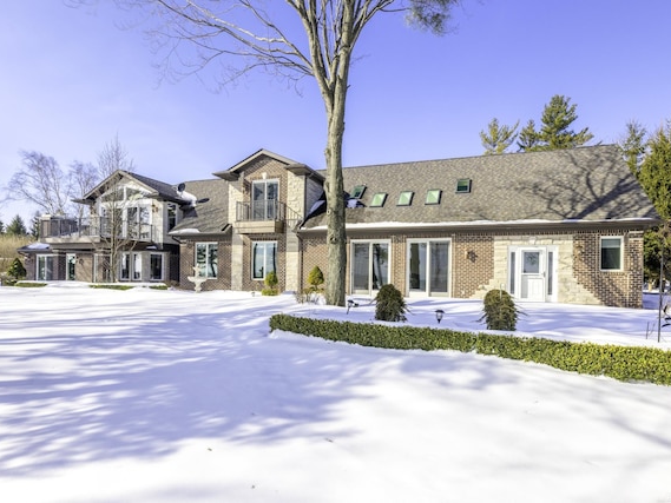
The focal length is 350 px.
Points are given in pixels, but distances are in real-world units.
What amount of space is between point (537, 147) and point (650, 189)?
37.0 feet

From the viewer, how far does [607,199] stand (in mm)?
12557

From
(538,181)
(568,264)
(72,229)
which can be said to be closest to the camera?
(568,264)

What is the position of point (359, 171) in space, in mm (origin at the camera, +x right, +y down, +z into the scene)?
(1279, -4299, 18624)

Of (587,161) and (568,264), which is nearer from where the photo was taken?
(568,264)

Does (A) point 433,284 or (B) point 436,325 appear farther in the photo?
(A) point 433,284

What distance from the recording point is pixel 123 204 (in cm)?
2065

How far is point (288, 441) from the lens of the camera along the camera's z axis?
3.31 metres

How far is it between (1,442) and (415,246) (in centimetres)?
1294

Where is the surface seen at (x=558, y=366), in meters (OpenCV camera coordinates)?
(3.35, 1.74, 5.12)

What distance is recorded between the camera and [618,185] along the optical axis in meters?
13.1

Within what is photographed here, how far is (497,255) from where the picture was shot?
13.1m

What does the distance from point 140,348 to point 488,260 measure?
11.7 metres

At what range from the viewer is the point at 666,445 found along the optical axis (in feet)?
10.7

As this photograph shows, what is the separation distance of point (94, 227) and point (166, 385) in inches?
782

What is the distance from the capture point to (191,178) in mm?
24672

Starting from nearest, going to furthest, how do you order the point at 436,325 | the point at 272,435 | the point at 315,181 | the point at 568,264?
the point at 272,435
the point at 436,325
the point at 568,264
the point at 315,181

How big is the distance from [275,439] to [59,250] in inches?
1068

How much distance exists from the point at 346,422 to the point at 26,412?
3.37 metres

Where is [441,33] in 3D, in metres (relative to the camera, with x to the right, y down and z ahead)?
(3.39, -6.96, 11.00)

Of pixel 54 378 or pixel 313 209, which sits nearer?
pixel 54 378

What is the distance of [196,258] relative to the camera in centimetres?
1855

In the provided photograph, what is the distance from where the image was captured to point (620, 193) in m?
12.6
